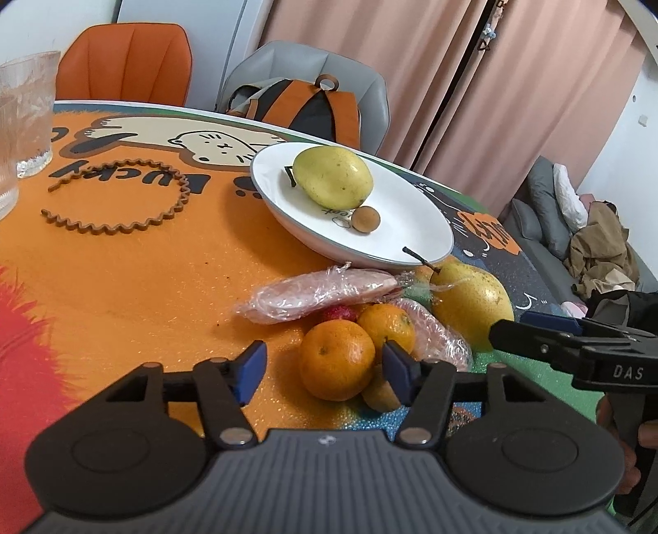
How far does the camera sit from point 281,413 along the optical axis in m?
0.147

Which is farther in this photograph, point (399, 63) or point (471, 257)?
point (399, 63)

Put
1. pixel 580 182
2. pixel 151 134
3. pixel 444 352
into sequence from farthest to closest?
pixel 580 182 → pixel 151 134 → pixel 444 352

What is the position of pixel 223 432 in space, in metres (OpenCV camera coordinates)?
(-0.023, 0.036, 0.060)

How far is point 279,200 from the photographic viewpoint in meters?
0.274

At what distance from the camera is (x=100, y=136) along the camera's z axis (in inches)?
11.23

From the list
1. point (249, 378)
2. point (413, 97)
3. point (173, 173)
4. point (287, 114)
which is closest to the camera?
point (249, 378)

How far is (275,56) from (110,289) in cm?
83.9

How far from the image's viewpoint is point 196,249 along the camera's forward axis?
212 millimetres

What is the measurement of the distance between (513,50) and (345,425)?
1912 millimetres

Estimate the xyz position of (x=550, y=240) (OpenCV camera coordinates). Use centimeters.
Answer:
(149.7, -22.0, 162.6)

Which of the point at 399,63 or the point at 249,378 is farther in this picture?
the point at 399,63

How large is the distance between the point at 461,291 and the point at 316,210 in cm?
15.9

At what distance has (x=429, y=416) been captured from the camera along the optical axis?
0.220 ft

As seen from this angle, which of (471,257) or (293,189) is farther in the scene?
(471,257)

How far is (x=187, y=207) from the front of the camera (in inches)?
9.53

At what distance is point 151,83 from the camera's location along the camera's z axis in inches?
28.31

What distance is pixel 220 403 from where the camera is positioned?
0.072 meters

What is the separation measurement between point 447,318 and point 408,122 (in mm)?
1522

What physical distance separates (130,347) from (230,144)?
307 millimetres

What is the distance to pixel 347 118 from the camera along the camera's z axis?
0.705 metres

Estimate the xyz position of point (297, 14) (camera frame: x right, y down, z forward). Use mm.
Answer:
(-133, -1219, 1045)

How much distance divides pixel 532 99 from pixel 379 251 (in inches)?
74.44
